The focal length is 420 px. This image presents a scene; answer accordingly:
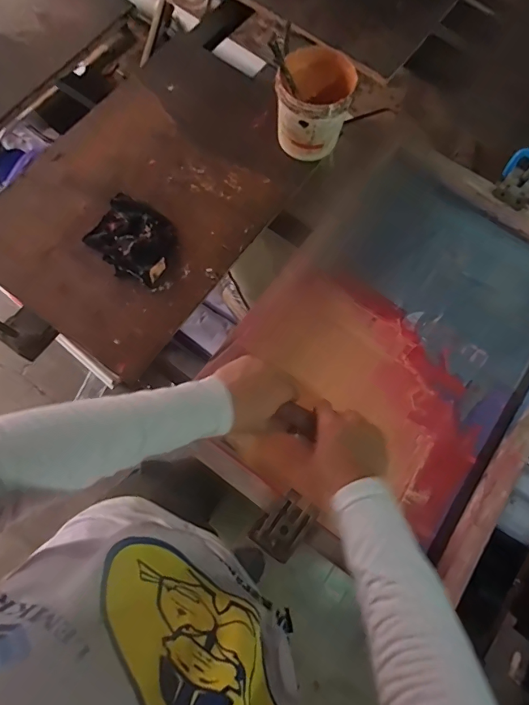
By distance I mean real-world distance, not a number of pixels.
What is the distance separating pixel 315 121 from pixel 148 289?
388 millimetres

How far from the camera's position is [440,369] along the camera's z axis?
2.197ft

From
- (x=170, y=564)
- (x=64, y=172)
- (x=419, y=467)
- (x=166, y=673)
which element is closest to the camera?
(x=166, y=673)

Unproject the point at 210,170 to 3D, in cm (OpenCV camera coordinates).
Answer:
(-9.9, -33.3, 77.1)

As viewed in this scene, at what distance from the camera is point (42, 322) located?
678 millimetres

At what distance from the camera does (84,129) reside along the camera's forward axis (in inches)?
31.18

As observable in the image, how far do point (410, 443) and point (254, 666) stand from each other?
1.272ft

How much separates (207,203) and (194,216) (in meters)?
0.04

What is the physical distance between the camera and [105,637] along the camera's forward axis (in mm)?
248

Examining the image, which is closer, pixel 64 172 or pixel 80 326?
pixel 80 326

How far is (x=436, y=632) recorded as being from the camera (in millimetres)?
360

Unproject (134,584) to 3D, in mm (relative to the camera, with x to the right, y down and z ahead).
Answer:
(-101, 181, 329)

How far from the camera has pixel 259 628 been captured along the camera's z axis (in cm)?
40.7

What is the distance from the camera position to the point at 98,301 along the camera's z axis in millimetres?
669

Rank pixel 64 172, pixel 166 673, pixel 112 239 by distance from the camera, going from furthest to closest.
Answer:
pixel 64 172, pixel 112 239, pixel 166 673

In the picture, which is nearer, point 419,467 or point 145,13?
point 419,467

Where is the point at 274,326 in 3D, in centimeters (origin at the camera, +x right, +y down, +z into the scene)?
(1.6, -4.0, 66.0)

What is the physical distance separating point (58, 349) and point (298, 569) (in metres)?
1.13

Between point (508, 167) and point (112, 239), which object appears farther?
point (508, 167)

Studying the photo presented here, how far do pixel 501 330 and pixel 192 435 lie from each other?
1.748 feet

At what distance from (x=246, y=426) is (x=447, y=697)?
0.984 feet

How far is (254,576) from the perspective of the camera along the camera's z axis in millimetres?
1358

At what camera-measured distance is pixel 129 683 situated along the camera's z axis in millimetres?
233
